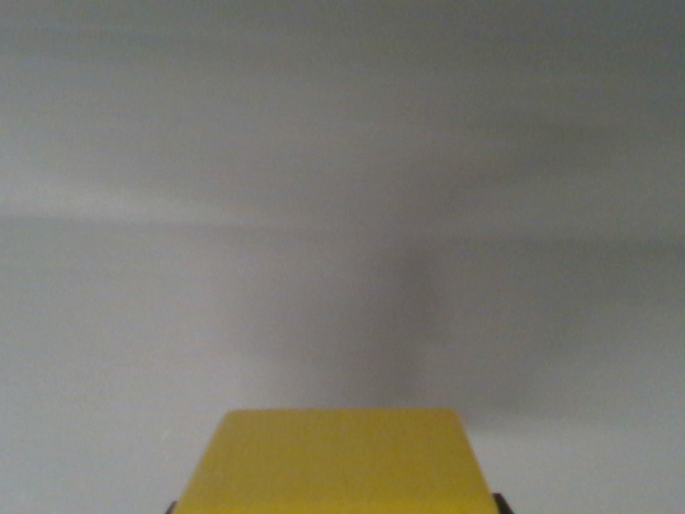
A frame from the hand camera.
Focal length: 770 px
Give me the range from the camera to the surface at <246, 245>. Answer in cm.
It's roughly 17.6 cm from the lens.
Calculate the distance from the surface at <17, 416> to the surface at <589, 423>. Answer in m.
approx 0.134 m
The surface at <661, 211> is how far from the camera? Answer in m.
The depth is 0.173 m.
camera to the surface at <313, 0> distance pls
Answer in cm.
The surface at <313, 0> sits about 16.6 cm away.
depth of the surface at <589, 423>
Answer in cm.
It's about 18.1 cm away.
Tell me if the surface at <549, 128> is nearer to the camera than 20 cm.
Yes
